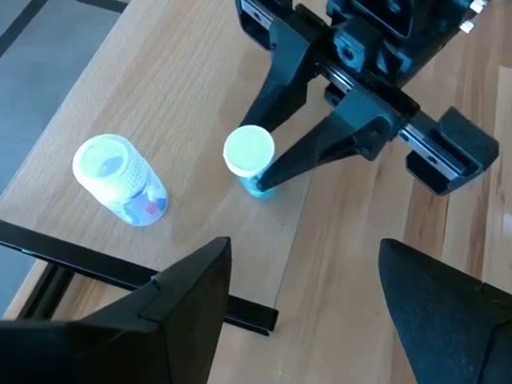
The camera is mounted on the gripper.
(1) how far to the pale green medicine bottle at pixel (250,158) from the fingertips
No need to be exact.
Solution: Approximately 0.09 m
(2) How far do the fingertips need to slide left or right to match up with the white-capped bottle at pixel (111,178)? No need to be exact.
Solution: 0.09 m left
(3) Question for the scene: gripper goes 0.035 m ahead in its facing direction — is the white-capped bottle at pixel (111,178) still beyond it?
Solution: Yes
